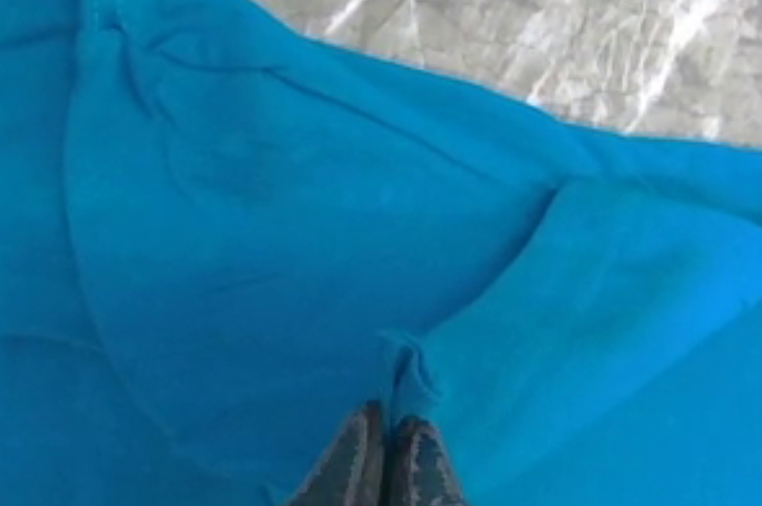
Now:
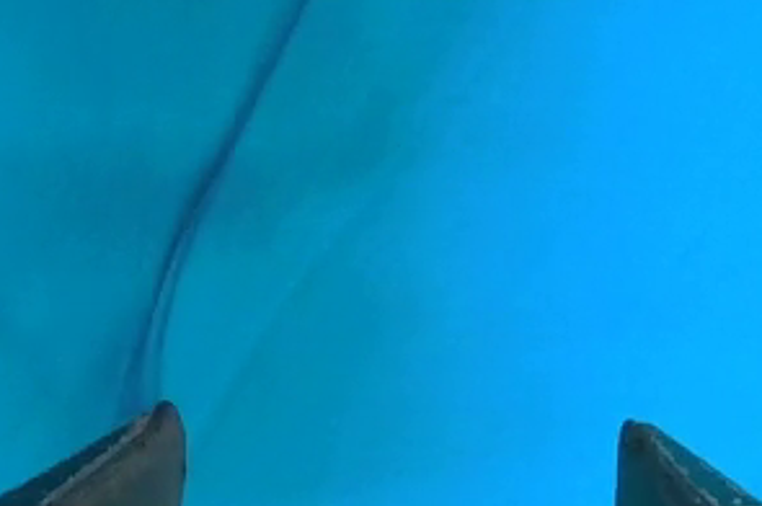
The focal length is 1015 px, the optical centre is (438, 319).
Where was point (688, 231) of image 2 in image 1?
out of view
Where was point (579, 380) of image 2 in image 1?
out of view
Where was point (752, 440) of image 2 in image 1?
out of view
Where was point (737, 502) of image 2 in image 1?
on the gripper
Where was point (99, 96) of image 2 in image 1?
out of view
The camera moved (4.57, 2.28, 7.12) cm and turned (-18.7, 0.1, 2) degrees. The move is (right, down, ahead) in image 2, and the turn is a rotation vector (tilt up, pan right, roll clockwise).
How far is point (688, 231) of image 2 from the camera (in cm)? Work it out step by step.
Same point in image 1: out of view, so can't triangulate
Estimated depth ≈ 31.5 cm
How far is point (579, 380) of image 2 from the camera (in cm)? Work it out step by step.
Same point in image 1: out of view, so can't triangulate
Estimated depth ≈ 31.5 cm
